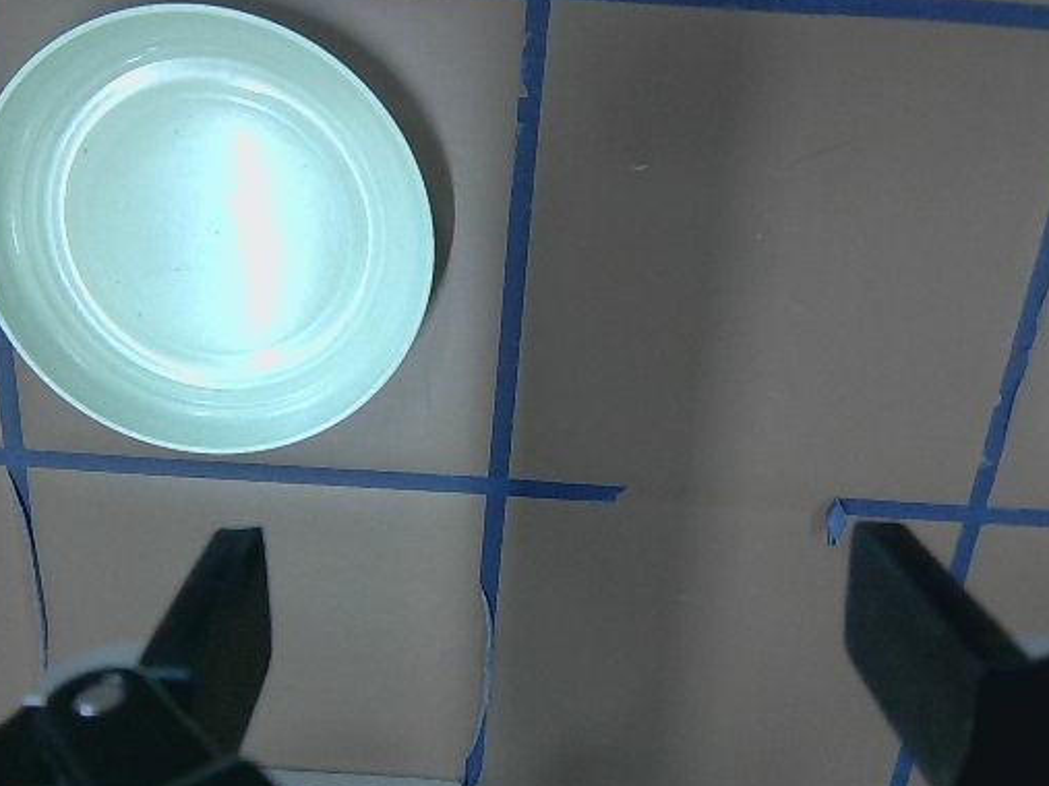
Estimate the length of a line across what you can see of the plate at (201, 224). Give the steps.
Actual size ≈ 19.4 cm
Edges: (200, 7), (200, 451)
Size in the image = 451 − 7 = 444 px
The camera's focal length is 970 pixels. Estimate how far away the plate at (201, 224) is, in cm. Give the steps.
Depth = focal length × actual size / size in the image = 970 × 19.4 / 444 = 42.4 cm
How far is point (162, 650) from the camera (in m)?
0.111
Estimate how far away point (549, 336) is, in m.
0.448
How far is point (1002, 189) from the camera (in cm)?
42.2
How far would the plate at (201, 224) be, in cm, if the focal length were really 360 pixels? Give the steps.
Depth = focal length × actual size / size in the image = 360 × 19.4 / 444 = 15.7 cm
